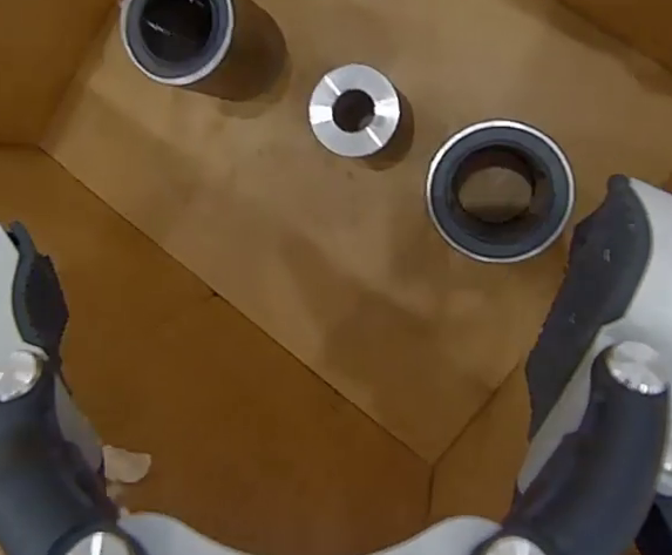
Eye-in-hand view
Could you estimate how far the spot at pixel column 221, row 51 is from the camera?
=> about 21.2 cm
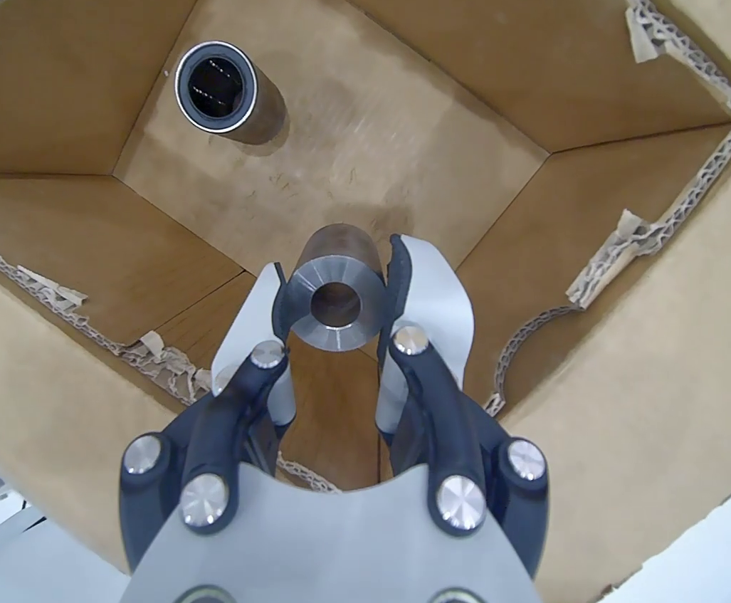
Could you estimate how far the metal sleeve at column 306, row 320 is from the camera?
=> about 11.7 cm
